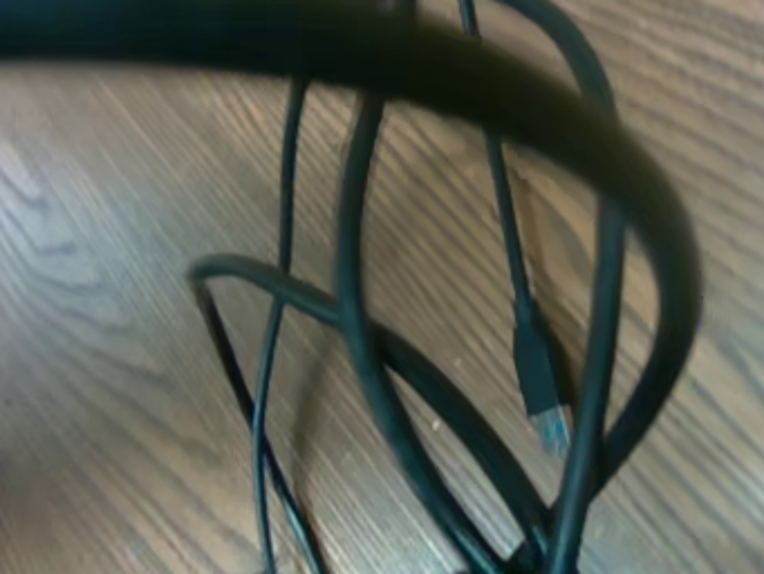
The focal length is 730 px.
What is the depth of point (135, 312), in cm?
32.2
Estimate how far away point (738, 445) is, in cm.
20.2
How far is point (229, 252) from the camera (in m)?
0.30
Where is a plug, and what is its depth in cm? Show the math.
Location: (538, 357)
Edges: (527, 298), (558, 457)
Apparent size = sqrt((558 - 527)**2 + (457 - 298)**2) = 162 px
Actual size ~ 5.1 cm
Depth = focal length * actual size / apparent size = 730 * 5.1 / 162 = 23.0 cm
